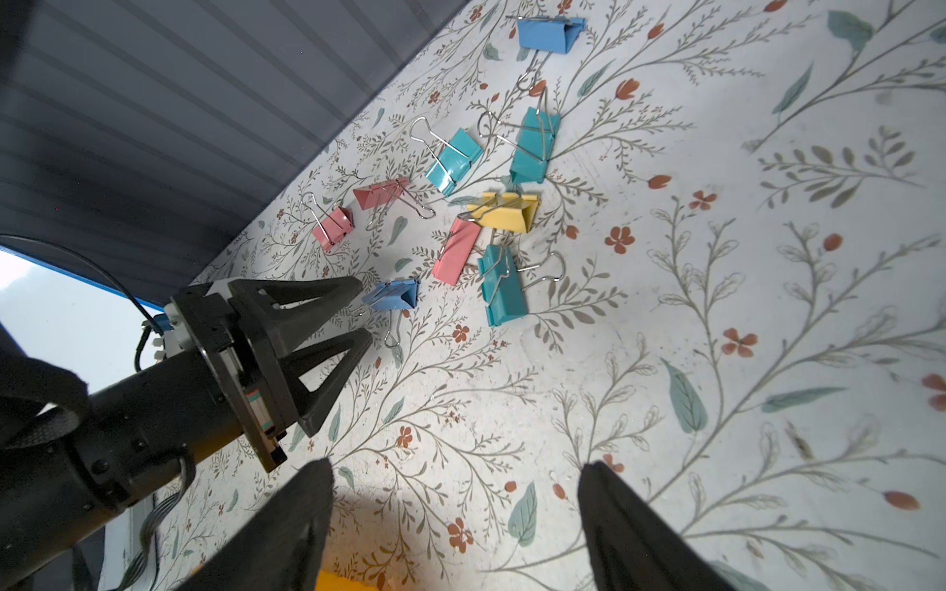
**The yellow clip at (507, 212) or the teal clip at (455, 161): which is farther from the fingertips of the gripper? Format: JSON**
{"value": "teal clip"}

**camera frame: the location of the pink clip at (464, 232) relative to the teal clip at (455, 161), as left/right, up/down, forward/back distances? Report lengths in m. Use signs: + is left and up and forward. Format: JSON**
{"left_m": -0.008, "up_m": -0.063, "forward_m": -0.021}

